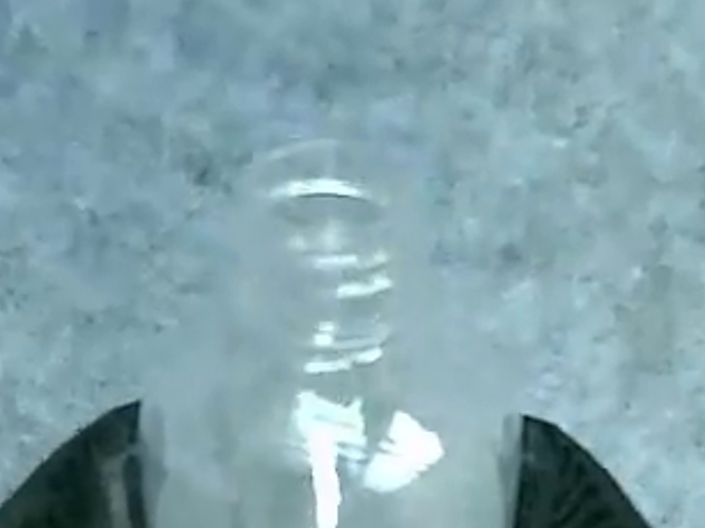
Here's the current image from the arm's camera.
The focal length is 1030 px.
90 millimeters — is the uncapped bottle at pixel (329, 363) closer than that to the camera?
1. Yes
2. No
2
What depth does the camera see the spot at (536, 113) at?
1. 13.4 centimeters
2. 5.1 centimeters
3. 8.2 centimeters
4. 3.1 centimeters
1
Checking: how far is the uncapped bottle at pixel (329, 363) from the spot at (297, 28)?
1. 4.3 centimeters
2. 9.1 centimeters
1
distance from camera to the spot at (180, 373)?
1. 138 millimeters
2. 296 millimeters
1
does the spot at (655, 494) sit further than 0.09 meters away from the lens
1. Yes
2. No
1
